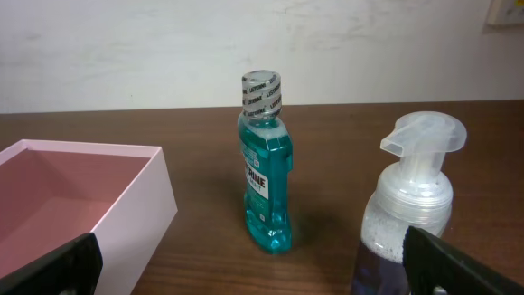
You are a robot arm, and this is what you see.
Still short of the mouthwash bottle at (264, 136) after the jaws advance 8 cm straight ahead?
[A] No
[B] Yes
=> B
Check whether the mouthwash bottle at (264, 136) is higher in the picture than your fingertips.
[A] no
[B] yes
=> B
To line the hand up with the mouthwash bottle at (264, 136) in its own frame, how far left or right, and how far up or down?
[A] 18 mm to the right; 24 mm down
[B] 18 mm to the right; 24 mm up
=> A
